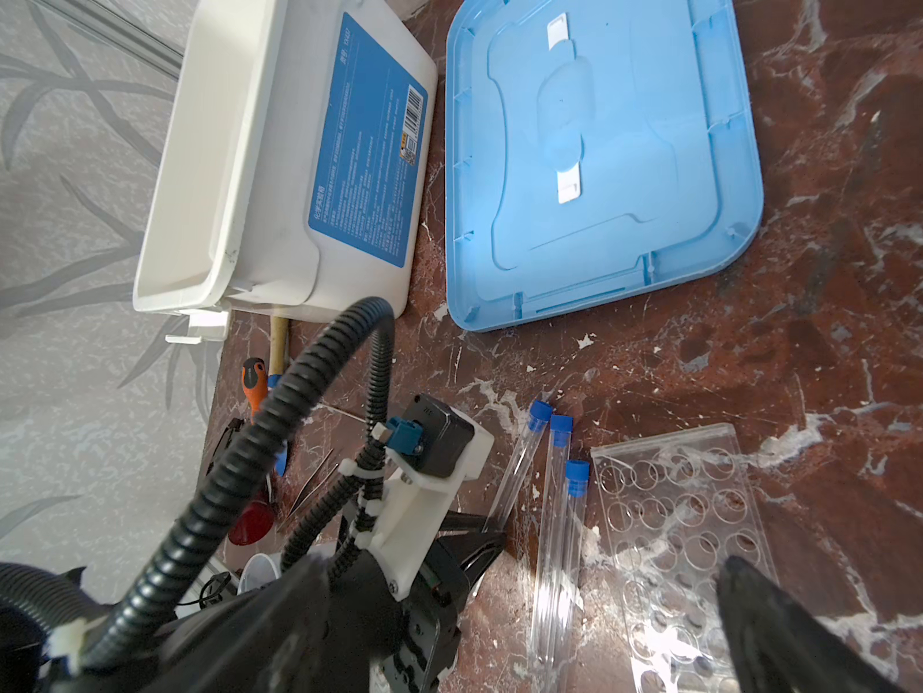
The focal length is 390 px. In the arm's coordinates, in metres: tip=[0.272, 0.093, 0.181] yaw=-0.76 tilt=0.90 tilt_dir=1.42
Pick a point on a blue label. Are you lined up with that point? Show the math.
Blue label: at (367, 151)
Going straight down, the gripper lands at: (681, 495)
Offset right in the picture ~ -0.226 m
Offset up in the picture ~ 0.275 m
Picture right, in the arm's axes = (cos(yaw), sin(yaw)) = (cos(-0.76), sin(-0.76)) = (0.725, -0.689)
Picture up, in the arm's axes = (-sin(yaw), cos(yaw)) = (0.689, 0.725)
Move = offset right * picture right + offset up * picture up = -0.226 * (0.725, -0.689) + 0.275 * (0.689, 0.725) = (0.026, 0.355) m
New position = tip + move = (0.272, 0.093) + (0.026, 0.355) = (0.298, 0.448) m
Length of the move = sqrt(0.026**2 + 0.355**2) = 0.356 m
Lined up (within 0.02 m)? 0.356 >= 0.02, so no
